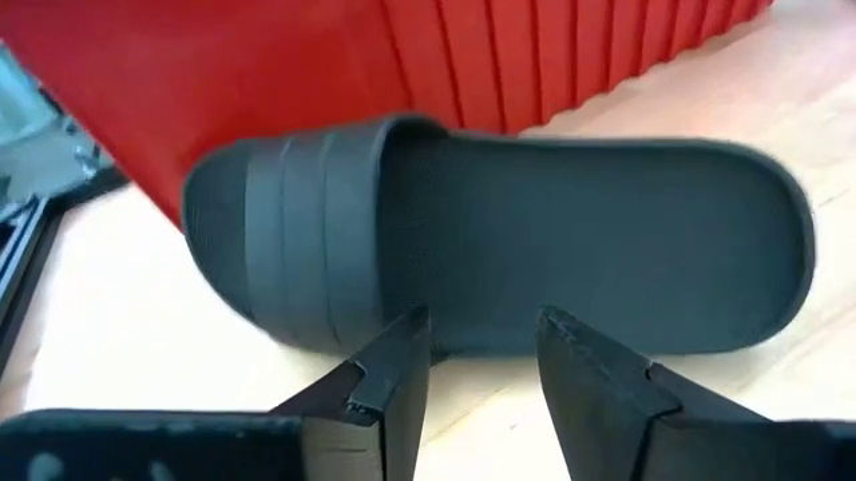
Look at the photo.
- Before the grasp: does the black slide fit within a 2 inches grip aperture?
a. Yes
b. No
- b
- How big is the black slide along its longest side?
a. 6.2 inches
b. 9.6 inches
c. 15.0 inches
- b
